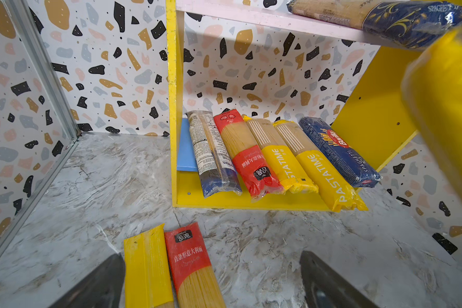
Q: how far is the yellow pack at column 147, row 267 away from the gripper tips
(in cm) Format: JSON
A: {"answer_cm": 31.3}
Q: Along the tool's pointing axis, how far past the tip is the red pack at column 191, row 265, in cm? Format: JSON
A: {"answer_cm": 17.1}
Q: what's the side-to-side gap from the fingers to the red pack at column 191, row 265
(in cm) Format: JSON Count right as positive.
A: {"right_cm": -4.2}
